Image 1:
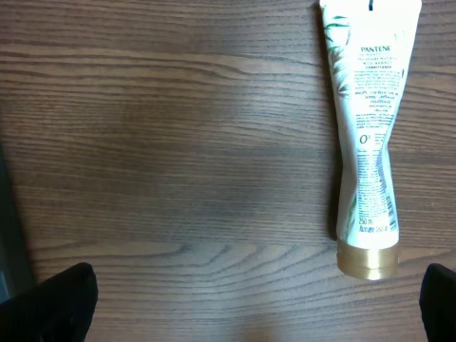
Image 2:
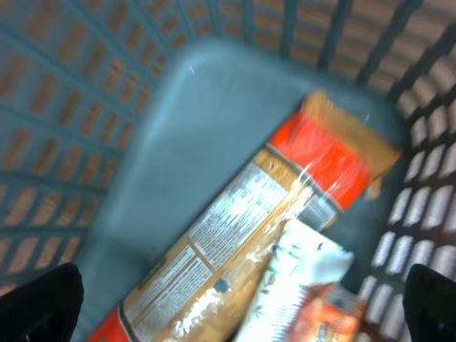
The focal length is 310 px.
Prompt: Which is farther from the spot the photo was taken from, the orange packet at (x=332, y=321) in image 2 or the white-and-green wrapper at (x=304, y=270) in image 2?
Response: the white-and-green wrapper

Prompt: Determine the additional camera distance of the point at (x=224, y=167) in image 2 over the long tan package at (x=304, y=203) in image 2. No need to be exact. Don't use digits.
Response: forty-eight millimetres

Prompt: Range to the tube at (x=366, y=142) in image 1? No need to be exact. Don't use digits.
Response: two hundred twenty-one millimetres

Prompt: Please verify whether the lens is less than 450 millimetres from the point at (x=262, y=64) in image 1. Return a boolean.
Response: true

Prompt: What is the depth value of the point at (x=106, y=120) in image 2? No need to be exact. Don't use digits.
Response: two hundred forty-five millimetres

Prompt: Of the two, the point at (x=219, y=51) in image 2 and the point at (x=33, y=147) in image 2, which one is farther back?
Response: the point at (x=219, y=51) in image 2

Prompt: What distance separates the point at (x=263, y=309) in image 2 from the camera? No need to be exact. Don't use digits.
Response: two hundred sixteen millimetres

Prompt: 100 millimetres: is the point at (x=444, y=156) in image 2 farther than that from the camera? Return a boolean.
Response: true

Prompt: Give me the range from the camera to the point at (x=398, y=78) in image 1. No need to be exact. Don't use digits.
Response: two hundred eight millimetres

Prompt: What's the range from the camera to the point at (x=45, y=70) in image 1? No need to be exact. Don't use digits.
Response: two hundred fifty-three millimetres

